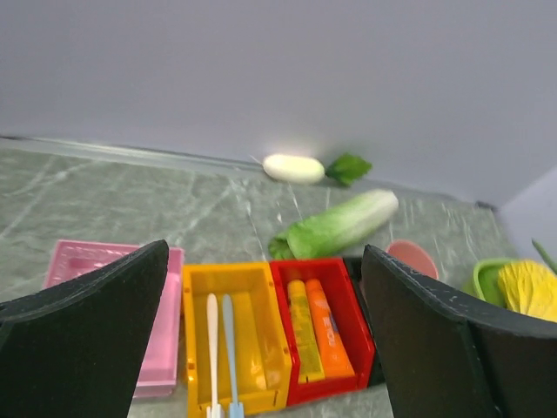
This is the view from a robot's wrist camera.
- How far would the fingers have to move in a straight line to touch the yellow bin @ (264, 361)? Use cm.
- 36.7 centimeters
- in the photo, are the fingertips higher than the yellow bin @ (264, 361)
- yes
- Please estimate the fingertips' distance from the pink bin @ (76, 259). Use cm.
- 39.1 centimeters
